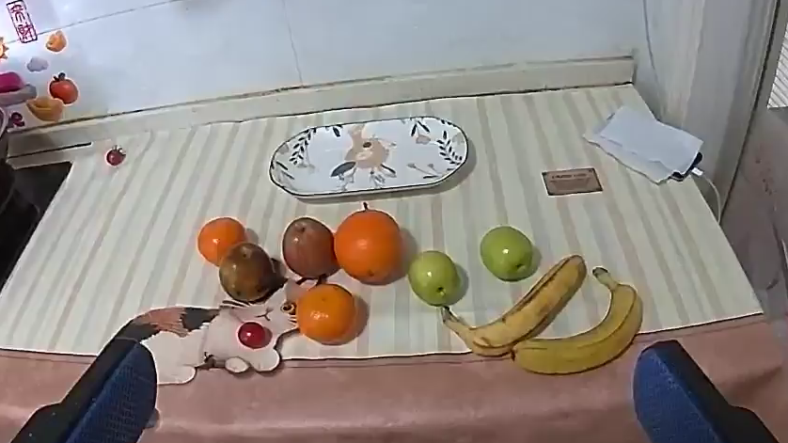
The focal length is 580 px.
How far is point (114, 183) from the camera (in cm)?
86.3
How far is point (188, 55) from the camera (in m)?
0.888
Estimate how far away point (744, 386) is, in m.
0.505
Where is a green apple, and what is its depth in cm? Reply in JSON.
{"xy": [509, 254], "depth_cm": 61.3}
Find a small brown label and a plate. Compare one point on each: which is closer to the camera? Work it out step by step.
Small brown label: at (576, 178), depth: about 74.2 cm
Plate: at (399, 152), depth: about 82.2 cm
Depths: 74.2 < 82.2
Closer: small brown label
